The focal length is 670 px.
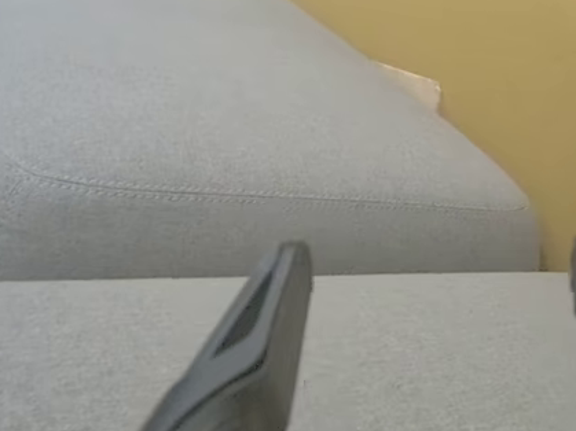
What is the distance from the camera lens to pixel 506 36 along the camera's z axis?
852 millimetres

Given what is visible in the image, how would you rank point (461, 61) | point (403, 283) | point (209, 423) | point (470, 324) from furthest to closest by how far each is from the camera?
1. point (461, 61)
2. point (403, 283)
3. point (470, 324)
4. point (209, 423)

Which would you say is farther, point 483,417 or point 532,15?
point 532,15

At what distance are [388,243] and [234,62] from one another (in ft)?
0.92

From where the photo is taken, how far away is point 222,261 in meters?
0.56

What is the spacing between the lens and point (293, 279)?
3.86 inches

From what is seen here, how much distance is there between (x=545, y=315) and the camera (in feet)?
1.33

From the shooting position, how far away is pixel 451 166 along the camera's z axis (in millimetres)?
701

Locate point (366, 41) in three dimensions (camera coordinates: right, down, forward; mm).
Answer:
(141, -316, 1213)

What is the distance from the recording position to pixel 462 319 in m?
0.38

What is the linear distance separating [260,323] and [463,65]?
2.998 feet

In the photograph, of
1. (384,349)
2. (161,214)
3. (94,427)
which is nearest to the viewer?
(94,427)

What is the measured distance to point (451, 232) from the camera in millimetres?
648

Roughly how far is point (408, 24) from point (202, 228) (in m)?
0.68

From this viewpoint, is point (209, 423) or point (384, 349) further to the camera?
point (384, 349)

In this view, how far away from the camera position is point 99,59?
2.250 feet

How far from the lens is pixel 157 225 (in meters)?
0.54

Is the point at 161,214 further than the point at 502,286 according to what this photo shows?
Yes

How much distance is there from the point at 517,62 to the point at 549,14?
74mm

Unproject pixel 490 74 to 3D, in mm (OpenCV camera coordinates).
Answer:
(270, -192, 874)

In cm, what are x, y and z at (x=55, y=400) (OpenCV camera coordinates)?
(-8.3, 6.8, 26.9)

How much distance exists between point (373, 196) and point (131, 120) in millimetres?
214

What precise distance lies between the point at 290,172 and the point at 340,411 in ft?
1.11
